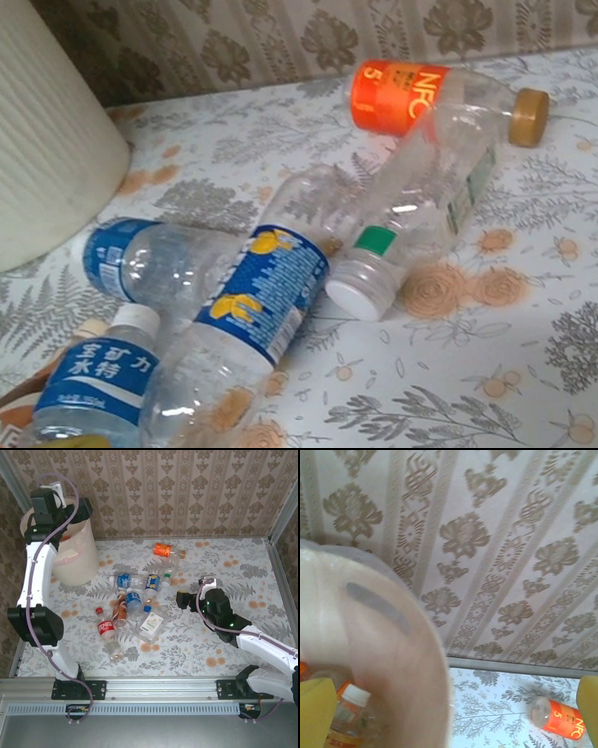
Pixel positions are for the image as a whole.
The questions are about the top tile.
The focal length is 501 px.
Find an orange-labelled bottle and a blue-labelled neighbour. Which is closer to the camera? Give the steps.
Orange-labelled bottle: at (436, 93), depth: about 37.0 cm
Blue-labelled neighbour: at (244, 306), depth: about 28.5 cm
Compare the depths: 28.5 < 37.0
Answer: blue-labelled neighbour
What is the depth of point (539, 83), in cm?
42.8
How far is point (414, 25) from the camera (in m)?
0.504
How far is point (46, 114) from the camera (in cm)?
44.1
